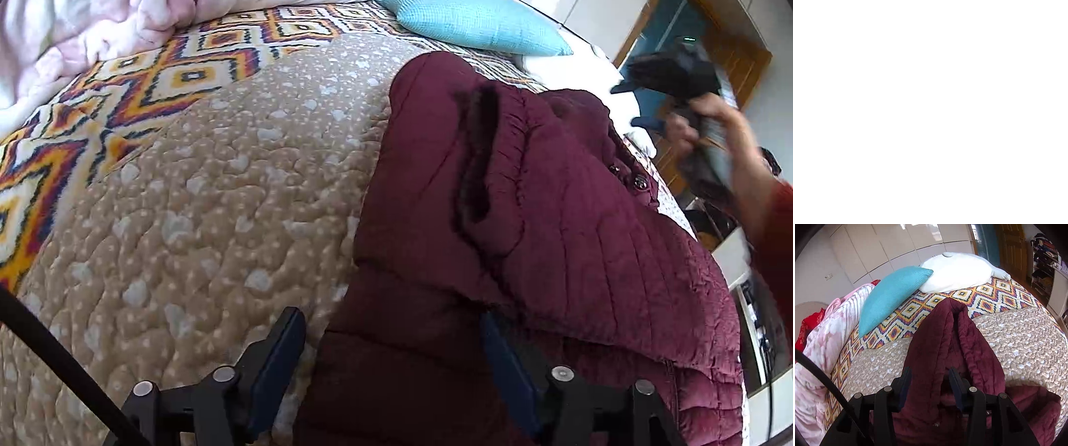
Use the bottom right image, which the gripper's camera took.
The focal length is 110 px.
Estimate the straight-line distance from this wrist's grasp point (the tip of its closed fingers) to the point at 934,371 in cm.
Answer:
3.7

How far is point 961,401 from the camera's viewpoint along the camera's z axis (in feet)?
0.218

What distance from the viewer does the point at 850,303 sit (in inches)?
20.12

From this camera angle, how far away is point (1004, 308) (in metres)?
0.287

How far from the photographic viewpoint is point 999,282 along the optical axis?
0.385 meters

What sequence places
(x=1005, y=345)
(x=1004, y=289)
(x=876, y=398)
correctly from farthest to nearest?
(x=1004, y=289) > (x=1005, y=345) > (x=876, y=398)

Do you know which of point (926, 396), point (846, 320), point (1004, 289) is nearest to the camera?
point (926, 396)

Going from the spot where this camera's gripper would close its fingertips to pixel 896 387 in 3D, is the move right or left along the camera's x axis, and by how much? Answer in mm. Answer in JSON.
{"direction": "left", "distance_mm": 29}

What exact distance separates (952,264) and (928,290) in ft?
0.558

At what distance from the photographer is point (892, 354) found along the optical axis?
0.306m

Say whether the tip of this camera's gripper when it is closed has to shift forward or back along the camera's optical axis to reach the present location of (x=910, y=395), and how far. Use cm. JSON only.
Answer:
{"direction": "forward", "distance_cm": 2.4}

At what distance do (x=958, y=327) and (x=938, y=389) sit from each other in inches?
4.93

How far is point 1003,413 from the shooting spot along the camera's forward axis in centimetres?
4.5

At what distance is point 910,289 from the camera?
394mm

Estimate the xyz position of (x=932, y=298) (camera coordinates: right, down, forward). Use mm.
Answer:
(15, -193, 442)

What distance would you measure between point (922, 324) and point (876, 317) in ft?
0.886

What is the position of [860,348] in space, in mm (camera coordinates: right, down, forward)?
(-301, 30, 391)

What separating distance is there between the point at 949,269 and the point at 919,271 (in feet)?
0.412

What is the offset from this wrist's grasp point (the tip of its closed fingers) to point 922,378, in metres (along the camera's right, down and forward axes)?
(-0.013, 0.022, 0.033)

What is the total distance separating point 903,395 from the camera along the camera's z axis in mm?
77

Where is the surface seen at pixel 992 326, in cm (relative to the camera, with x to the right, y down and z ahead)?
(17.9, -4.3, 25.8)

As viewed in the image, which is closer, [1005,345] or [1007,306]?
[1005,345]

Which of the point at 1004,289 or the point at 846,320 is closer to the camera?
the point at 1004,289

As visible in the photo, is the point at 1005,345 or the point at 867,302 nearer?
the point at 1005,345

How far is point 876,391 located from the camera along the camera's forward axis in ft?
0.784

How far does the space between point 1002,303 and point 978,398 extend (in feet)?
1.258

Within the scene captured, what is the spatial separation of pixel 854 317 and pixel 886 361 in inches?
19.19
